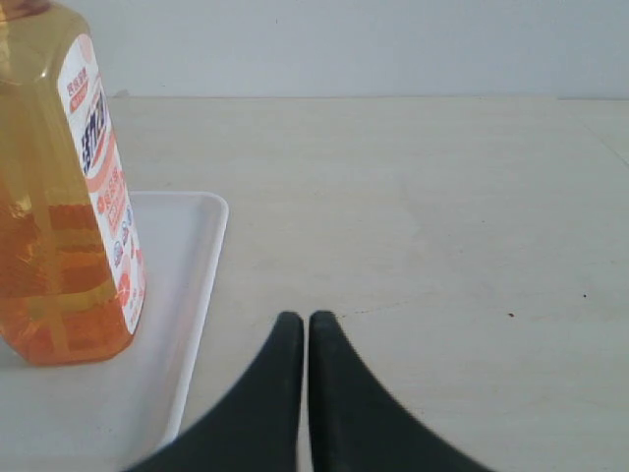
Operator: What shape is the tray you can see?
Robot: Rectangular with rounded corners
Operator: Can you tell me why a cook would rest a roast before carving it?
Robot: Resting lets the juices settle back into the meat so that fewer run out when it is cut.
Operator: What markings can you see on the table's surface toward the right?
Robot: There are a couple of small dark specks on the table there.
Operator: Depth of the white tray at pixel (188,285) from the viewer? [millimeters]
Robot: 373 mm
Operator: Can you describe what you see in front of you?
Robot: A bottle of orange liquid stands on a white tray at the left of a pale, mostly empty table, with dark gripper fingers at the bottom.
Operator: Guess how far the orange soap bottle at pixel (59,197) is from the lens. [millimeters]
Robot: 246 mm
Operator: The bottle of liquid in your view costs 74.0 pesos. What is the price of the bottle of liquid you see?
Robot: The bottle costs 74.0 pesos.
